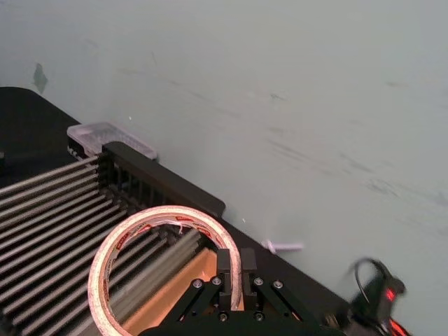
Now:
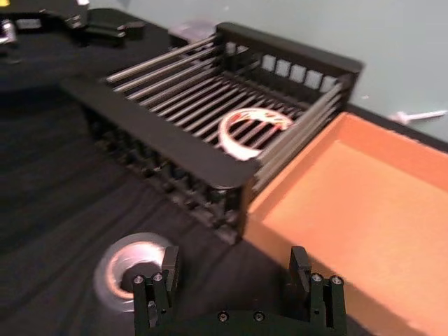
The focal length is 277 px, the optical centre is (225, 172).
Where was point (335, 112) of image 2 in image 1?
[200, 246]
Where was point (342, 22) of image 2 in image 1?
[221, 156]
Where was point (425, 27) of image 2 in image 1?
[280, 177]
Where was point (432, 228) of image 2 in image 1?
out of view
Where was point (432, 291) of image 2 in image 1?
out of view
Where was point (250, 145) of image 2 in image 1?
[108, 281]
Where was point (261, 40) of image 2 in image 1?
[140, 169]
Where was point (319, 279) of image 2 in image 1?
on the gripper
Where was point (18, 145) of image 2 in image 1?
out of view
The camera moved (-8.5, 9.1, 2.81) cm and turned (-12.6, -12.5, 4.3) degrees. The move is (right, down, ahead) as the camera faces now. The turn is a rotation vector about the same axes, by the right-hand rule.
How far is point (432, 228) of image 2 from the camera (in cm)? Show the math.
Match in image 1: out of view, so can't triangulate
Depth by eye ≈ 26.4 cm
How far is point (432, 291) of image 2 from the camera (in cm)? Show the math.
Match in image 1: out of view, so can't triangulate
Depth by eye ≈ 21.9 cm
